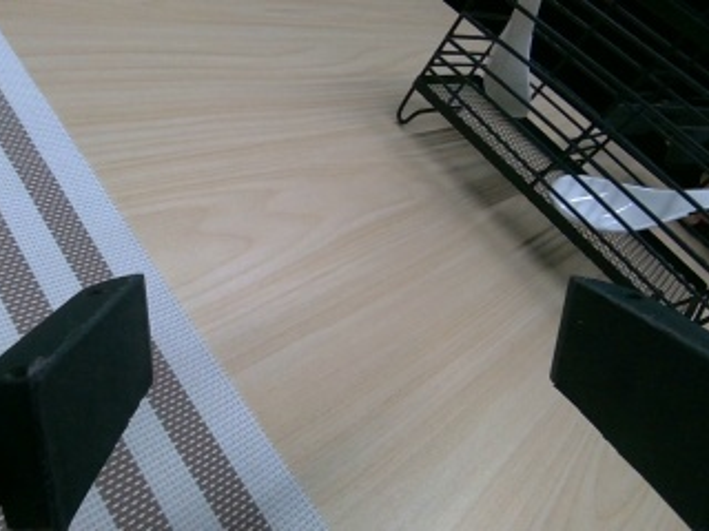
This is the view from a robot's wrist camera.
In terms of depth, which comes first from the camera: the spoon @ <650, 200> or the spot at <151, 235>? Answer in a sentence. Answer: Of the spoon @ <650, 200> and the spot at <151, 235>, nearest the camera position is the spot at <151, 235>.
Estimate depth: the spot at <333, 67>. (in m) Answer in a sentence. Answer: Relative to the camera, the spot at <333, 67> sits at a depth of 0.335 m.
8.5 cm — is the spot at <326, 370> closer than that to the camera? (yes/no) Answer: no
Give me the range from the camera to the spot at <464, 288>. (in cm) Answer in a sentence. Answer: The spot at <464, 288> appears at a camera distance of 24.3 cm.
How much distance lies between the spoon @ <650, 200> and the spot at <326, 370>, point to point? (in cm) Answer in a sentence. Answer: As the crow flies, the spoon @ <650, 200> to the spot at <326, 370> is 20.6 cm.
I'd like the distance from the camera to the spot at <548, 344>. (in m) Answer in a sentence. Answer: In camera coordinates, the spot at <548, 344> has a depth of 0.245 m.
